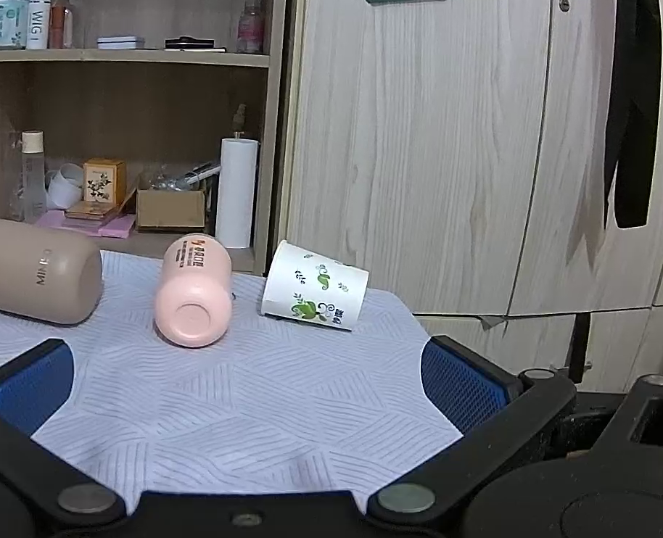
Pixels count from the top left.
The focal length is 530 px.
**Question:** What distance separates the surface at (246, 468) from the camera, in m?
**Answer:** 0.282

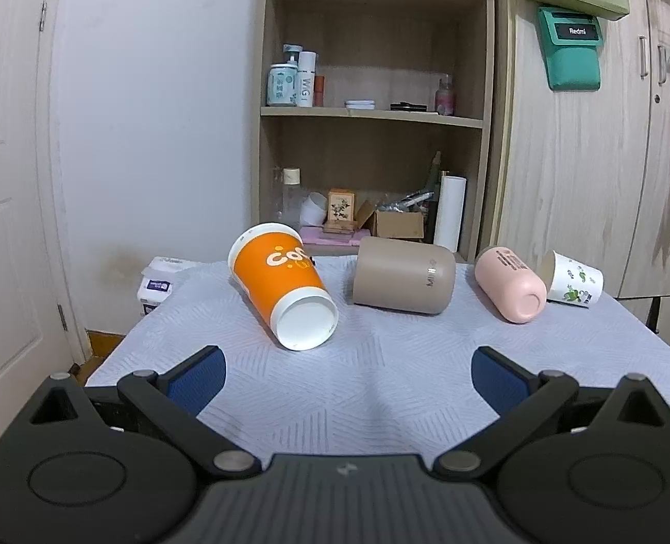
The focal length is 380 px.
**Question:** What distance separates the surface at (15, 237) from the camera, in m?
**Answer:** 0.945

